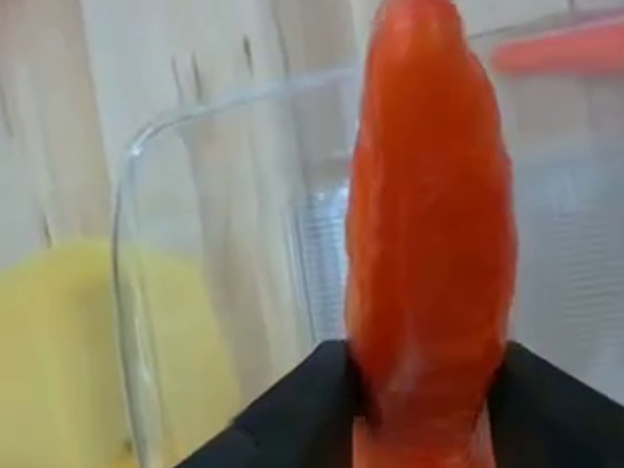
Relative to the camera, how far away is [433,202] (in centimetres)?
8.4

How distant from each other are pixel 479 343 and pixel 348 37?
218 mm

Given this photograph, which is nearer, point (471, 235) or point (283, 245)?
point (471, 235)

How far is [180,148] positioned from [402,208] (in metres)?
0.239

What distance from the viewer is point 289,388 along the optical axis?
0.085 metres

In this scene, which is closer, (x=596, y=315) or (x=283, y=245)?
(x=596, y=315)

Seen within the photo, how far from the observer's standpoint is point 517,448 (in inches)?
3.39

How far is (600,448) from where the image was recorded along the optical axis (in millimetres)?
66

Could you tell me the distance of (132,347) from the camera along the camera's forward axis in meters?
0.317

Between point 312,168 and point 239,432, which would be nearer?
point 239,432

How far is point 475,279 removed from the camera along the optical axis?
0.087 metres

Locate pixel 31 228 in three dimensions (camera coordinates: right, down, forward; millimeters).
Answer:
(-139, -2, 336)

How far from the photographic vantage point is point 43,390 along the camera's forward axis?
0.334m

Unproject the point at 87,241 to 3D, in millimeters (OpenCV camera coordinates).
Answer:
(-108, 4, 325)

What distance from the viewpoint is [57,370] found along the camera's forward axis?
33.1 cm

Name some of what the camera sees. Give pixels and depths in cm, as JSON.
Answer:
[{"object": "orange carrot", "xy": [429, 232], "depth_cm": 8.6}]

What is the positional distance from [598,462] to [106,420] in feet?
0.976

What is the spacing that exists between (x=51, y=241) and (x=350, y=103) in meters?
0.164
